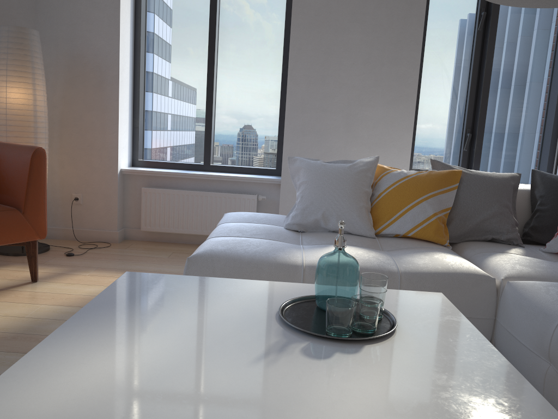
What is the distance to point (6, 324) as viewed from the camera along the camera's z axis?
2.24m

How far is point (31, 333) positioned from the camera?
85.3 inches

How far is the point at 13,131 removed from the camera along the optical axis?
10.6 ft

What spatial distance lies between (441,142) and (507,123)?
22.9 inches

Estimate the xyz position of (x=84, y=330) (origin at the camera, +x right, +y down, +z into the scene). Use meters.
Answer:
(-0.47, 0.29, 1.17)

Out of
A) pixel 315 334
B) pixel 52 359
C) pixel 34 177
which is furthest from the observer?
pixel 34 177

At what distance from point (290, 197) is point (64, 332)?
279 centimetres

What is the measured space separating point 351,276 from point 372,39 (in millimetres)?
2771

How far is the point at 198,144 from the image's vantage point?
4.27 metres

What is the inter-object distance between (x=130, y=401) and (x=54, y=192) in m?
3.41

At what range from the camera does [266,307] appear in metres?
1.40

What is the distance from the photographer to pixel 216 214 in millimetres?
3926

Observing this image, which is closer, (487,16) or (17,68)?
(17,68)

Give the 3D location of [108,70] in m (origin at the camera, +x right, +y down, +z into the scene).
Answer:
(-1.32, -1.07, 3.74)

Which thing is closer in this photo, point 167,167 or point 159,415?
point 159,415

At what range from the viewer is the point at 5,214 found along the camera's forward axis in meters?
2.62

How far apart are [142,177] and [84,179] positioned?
0.45 metres

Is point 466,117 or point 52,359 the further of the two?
point 466,117

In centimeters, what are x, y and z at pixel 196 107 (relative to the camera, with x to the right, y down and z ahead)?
(-72, -89, 422)

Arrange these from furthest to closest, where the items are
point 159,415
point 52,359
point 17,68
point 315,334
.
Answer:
1. point 17,68
2. point 315,334
3. point 52,359
4. point 159,415

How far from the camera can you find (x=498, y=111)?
4.17 meters

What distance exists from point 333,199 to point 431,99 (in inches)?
80.7

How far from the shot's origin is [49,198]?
389 cm
